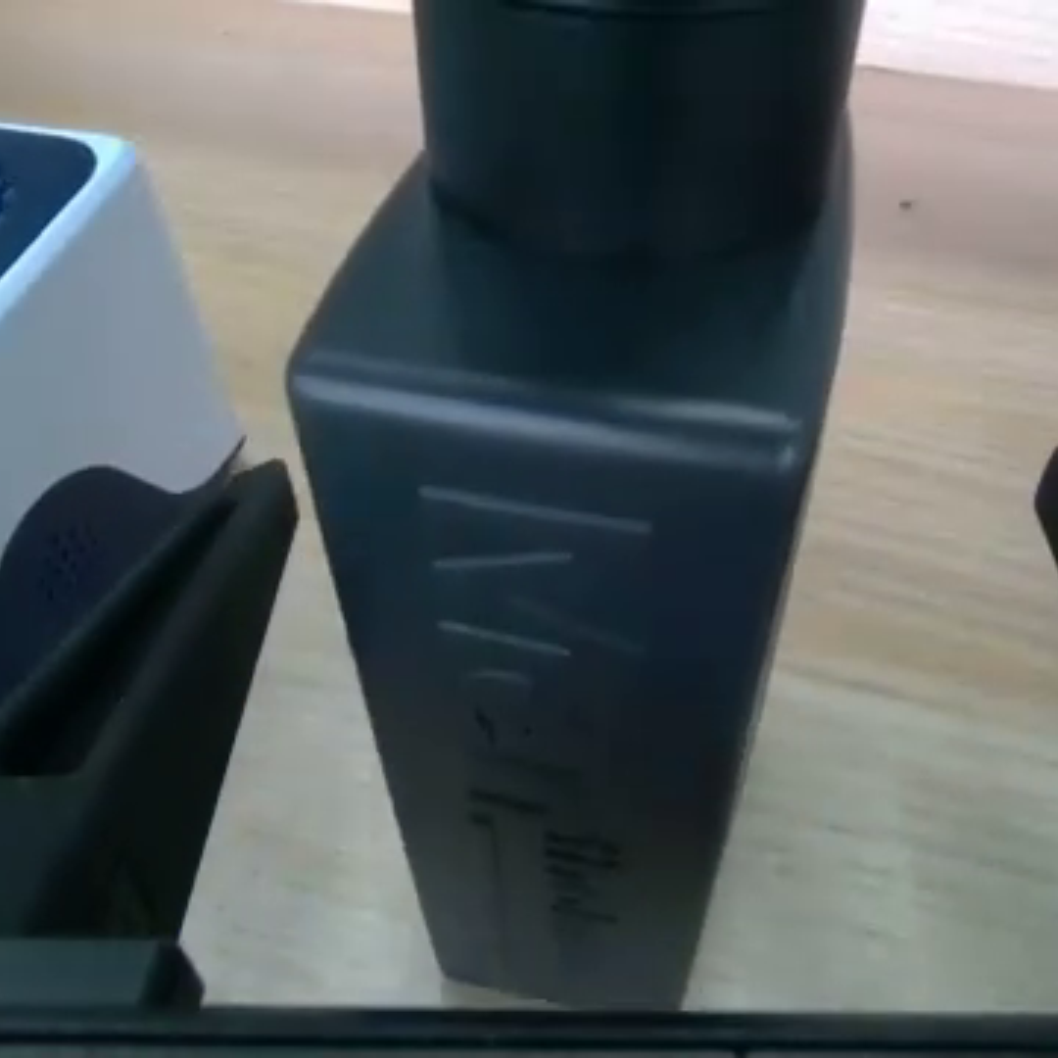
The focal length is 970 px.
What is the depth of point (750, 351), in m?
0.066
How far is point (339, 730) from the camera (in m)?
0.158
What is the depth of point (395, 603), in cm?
8.0
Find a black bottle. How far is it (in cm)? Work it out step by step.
Pixel: (562, 371)
Edges: (297, 418), (801, 519)
Apparent size = sqrt((801 - 297)^2 + (519 - 418)^2) = 514 px
Actual size ≈ 3.6 cm
Distance from the camera = focal length * actual size / apparent size = 970 * 3.6 / 514 = 6.8 cm
